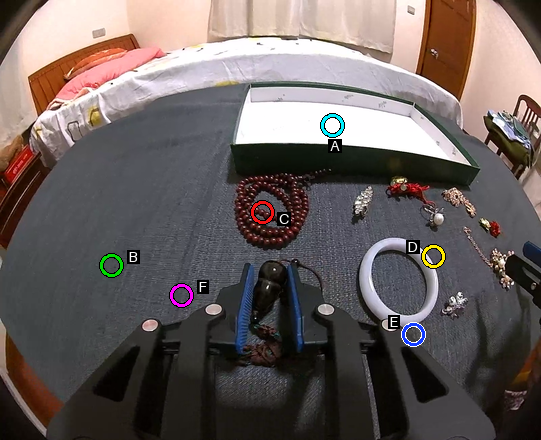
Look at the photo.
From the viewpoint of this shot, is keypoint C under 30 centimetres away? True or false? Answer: True.
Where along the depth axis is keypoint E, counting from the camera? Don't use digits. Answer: Ten centimetres.
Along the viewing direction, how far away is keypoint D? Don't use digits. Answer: Fourteen centimetres.
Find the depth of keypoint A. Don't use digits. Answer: Twenty-seven centimetres.
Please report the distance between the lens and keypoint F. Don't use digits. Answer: Twelve centimetres.
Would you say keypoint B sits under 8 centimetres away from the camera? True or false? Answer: False.
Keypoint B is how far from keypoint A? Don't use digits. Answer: Thirty-one centimetres.
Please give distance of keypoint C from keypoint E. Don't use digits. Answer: Fourteen centimetres.
